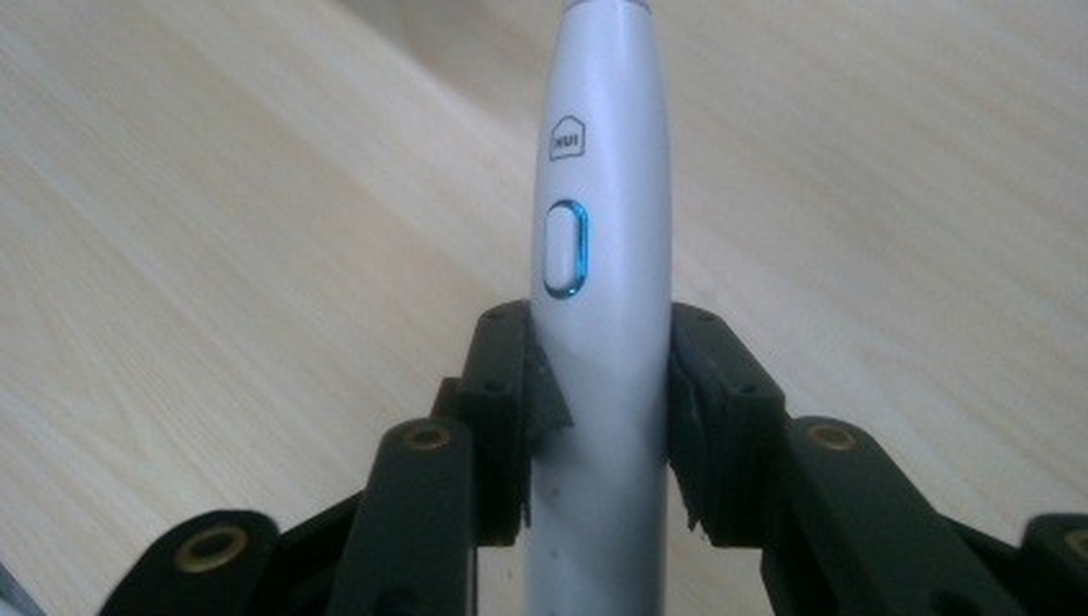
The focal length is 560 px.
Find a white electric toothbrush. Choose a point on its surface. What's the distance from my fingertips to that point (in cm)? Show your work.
Where the fingertips would meet: pixel (587, 340), depth ≈ 11.2 cm
White electric toothbrush: pixel (601, 224), depth ≈ 8.8 cm
Ahead = object depth - fingertip depth = 8.8 - 11.2 = -2.4 cm
Right of the fingertips ≈ 0.0 cm
Down from the fingertips ≈ -2.0 cm
Straight-line distance = √(ahead² + right² + down²) = √((-2.4)² + 0.0² + (-2.0)²) = 3.1 cm
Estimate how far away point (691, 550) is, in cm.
18.5
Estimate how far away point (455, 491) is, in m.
0.059
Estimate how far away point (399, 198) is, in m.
0.212
